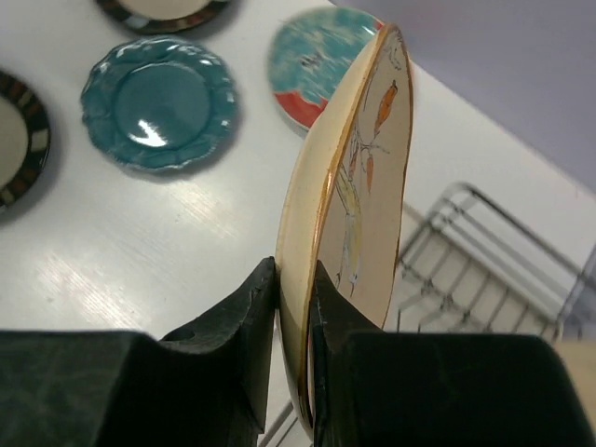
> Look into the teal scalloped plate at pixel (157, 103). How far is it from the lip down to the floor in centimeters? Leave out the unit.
1.7
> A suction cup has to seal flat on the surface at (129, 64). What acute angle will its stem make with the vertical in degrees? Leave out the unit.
27
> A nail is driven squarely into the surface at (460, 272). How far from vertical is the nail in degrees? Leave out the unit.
7
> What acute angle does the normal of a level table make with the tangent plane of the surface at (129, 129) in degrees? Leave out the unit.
83
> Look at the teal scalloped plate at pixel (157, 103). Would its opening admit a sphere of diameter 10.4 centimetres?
yep
